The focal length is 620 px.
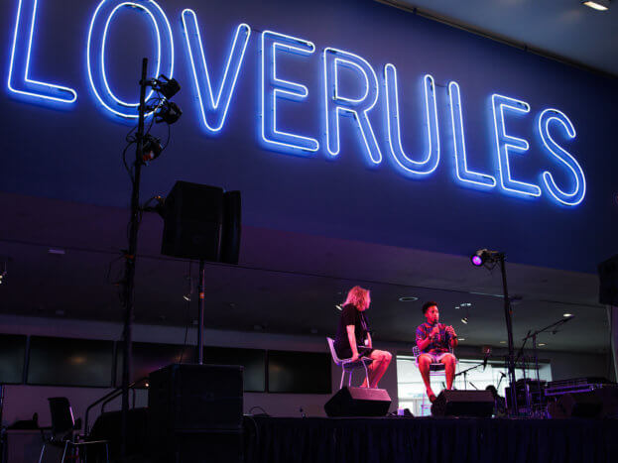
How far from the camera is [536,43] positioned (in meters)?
9.30

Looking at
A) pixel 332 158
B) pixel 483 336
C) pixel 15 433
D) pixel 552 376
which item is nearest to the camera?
pixel 332 158

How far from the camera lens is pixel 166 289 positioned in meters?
9.56

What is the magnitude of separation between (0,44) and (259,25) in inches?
111

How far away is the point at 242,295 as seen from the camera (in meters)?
10.0

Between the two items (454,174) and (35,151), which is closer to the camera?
(35,151)

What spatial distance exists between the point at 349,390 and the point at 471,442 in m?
1.09

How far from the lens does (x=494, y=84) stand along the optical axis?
8858mm

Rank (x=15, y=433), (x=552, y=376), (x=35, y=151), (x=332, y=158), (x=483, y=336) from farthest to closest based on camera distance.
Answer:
(x=552, y=376) → (x=483, y=336) → (x=15, y=433) → (x=332, y=158) → (x=35, y=151)

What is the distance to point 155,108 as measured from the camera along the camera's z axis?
4806 mm

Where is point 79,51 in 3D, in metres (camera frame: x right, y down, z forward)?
(-2.30, -1.81, 6.26)

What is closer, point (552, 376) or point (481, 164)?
point (481, 164)

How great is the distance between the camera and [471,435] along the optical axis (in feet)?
17.0

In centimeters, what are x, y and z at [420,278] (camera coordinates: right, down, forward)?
(156, 66, 878)

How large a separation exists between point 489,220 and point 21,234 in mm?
5608

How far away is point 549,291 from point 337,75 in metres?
4.80

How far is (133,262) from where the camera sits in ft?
13.6

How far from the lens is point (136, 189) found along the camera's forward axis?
4.26 m

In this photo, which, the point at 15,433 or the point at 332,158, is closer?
the point at 332,158

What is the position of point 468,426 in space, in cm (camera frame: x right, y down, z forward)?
(132, 162, 517)

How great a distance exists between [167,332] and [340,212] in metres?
6.83

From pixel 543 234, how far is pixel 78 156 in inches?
233

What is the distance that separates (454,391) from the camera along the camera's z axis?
5738 mm
